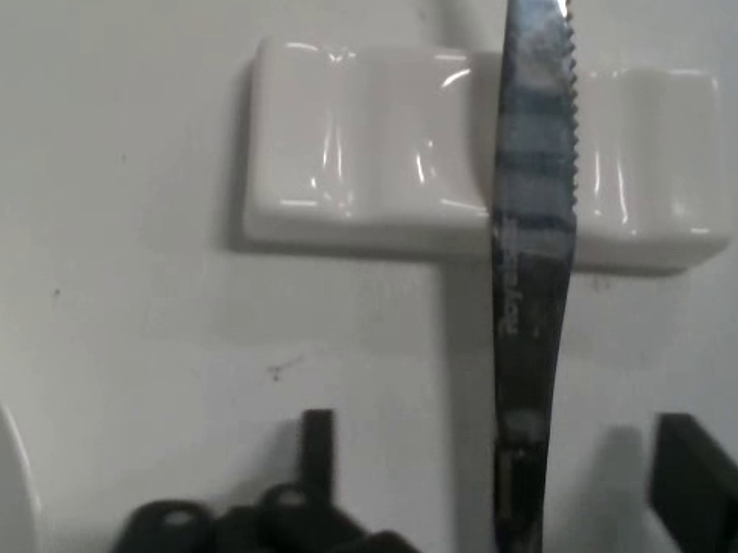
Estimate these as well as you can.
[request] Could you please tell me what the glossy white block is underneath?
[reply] The glossy white block is underneath a serrated metal knife.
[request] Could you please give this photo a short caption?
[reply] Knife on a white rest
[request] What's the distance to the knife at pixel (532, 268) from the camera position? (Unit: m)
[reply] 0.184 m
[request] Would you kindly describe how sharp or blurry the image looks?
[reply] Somewhat soft and grainy
